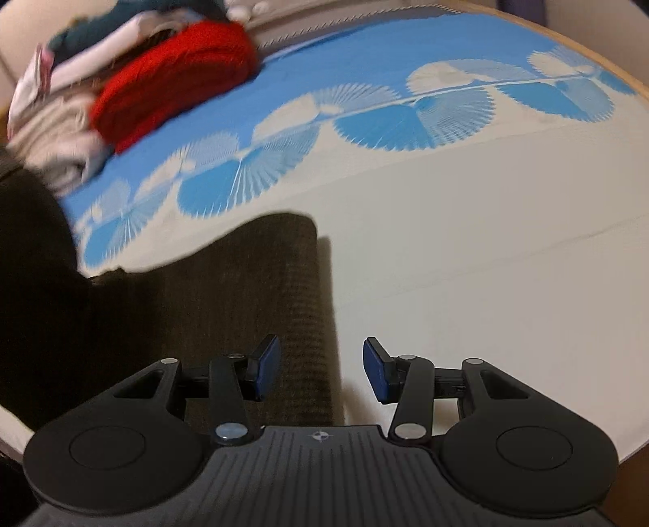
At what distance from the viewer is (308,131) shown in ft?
1.500

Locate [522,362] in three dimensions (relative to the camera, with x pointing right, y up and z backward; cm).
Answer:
(15.3, -6.9, -18.7)

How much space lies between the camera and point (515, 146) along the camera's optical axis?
0.306m

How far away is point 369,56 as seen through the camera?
0.605m

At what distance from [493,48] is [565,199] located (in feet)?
1.789

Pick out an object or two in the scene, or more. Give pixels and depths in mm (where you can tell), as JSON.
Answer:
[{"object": "folded pants", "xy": [243, 300]}, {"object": "bed sheet", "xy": [467, 243], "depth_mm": 260}, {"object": "red blanket", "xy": [175, 85], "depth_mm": 708}]

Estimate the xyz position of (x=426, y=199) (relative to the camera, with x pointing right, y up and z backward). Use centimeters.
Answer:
(11.0, 7.8, -30.4)

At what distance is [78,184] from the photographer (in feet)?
2.772

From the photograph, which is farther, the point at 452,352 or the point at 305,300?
the point at 305,300

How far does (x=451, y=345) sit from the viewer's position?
215 millimetres

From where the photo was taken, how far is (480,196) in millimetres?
284

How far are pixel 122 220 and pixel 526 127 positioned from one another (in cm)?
74.1

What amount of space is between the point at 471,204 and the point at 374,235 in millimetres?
109

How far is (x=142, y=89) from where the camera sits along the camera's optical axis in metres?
0.675

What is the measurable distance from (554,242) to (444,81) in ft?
1.263

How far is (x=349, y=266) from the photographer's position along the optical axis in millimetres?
287

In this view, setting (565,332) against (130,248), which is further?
(130,248)
